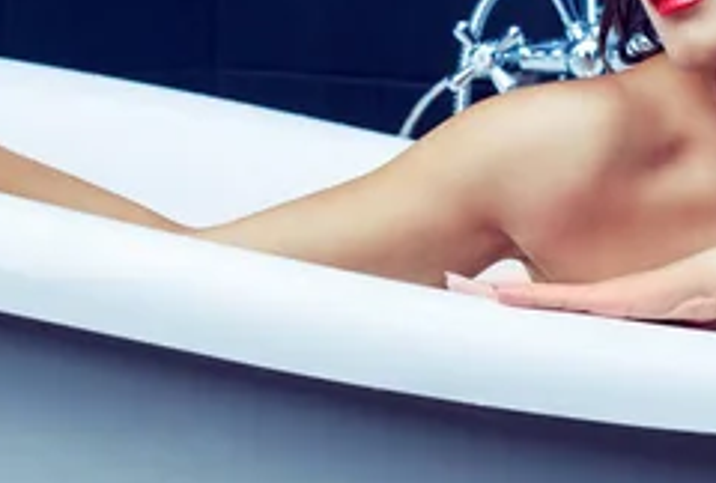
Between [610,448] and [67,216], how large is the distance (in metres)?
0.30

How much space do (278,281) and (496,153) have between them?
319mm

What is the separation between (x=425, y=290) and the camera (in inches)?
43.8

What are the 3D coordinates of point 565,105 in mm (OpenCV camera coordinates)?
(127, -83, 1404)

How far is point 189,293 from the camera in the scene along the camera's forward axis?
1.15m

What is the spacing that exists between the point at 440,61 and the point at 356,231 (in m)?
1.58

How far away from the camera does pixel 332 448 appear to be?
3.92 feet

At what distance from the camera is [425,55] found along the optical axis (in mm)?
3008

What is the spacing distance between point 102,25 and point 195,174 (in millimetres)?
964

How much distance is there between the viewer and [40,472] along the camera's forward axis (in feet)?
4.24

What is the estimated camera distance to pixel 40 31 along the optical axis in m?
2.86

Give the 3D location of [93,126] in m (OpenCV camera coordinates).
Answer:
(-0.24, -0.10, 2.08)

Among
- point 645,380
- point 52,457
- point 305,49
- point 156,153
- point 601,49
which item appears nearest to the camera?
point 645,380

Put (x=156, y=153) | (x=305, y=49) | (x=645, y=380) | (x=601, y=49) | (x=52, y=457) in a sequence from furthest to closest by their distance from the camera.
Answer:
1. (x=305, y=49)
2. (x=156, y=153)
3. (x=601, y=49)
4. (x=52, y=457)
5. (x=645, y=380)

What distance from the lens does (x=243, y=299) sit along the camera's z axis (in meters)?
1.13

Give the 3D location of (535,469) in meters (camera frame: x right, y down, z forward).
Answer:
(0.09, 0.11, 1.16)

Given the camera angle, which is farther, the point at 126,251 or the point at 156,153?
the point at 156,153

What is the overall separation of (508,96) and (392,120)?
5.31 ft

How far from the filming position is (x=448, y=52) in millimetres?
2986

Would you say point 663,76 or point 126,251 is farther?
point 663,76

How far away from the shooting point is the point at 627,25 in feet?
4.94

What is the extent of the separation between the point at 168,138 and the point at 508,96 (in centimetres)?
70

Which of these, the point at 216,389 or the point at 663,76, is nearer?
the point at 216,389
